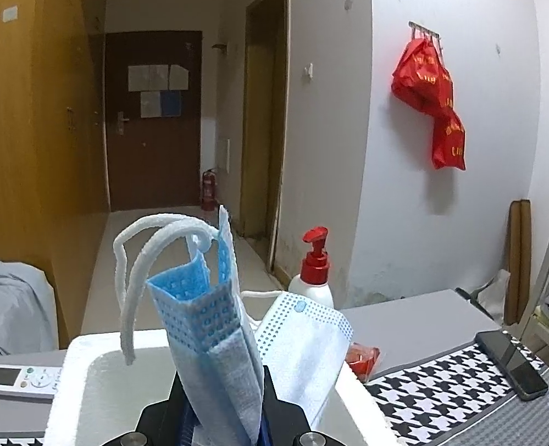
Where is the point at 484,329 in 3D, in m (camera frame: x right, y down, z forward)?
(0.412, 0.177, 0.535)

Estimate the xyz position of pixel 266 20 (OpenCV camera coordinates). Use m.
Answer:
(0.007, -1.671, 2.418)

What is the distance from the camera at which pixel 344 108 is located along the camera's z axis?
1477 millimetres

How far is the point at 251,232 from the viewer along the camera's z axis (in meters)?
3.020

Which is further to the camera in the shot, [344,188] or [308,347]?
[344,188]

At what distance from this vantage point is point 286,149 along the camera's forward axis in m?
2.077

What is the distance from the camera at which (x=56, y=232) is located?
1.246m

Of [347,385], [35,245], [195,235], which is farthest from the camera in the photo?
[35,245]

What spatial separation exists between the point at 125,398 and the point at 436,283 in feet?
6.361

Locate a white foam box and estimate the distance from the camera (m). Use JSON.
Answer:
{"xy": [86, 379], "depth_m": 0.155}

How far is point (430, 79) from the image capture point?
1.214m

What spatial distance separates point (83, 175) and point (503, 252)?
9.671 ft

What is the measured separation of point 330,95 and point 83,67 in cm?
169.5

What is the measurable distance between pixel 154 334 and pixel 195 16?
393.4cm

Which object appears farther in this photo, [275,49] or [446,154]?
[275,49]

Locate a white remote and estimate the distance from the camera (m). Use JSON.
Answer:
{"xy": [18, 379], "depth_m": 0.288}

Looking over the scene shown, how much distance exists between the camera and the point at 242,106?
2.747 meters

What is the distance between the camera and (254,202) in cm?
293.9

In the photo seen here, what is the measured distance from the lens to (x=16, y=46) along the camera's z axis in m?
0.827
